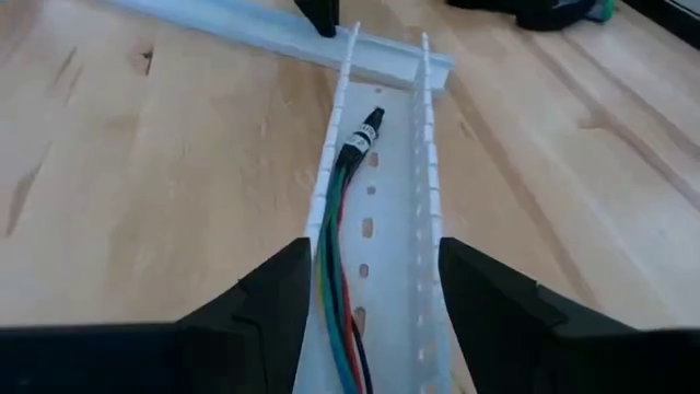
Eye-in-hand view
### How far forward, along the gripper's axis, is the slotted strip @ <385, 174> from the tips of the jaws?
103 millimeters

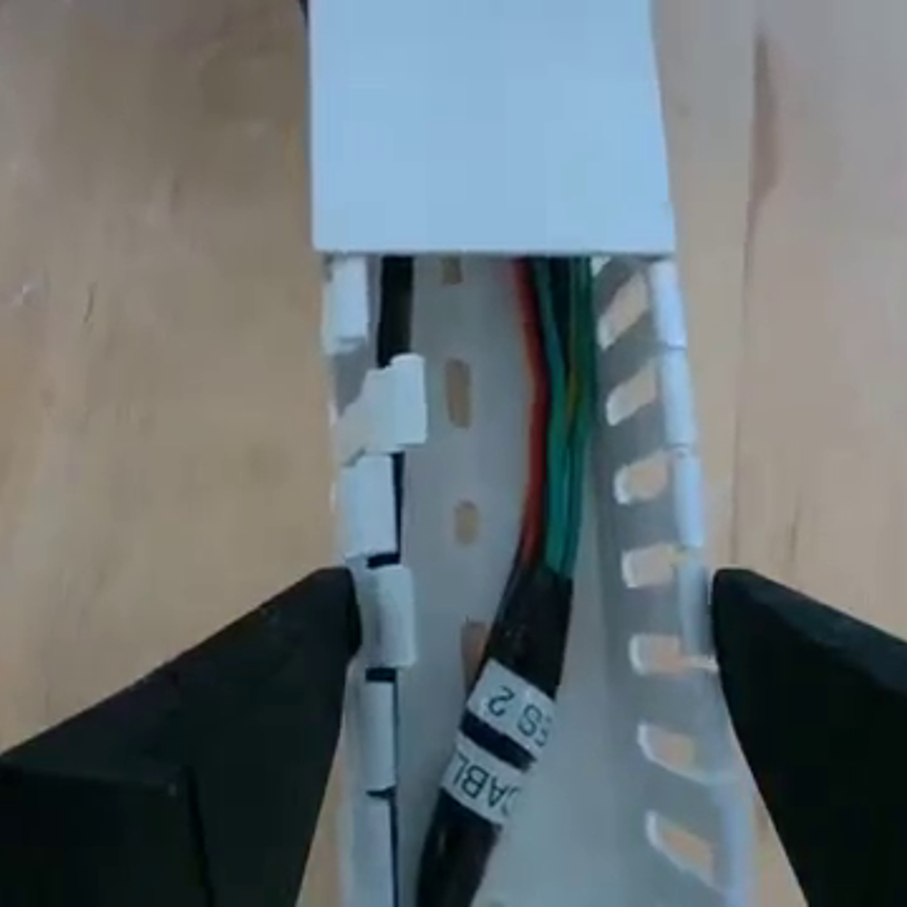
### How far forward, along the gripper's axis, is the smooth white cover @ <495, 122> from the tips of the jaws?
19 millimeters

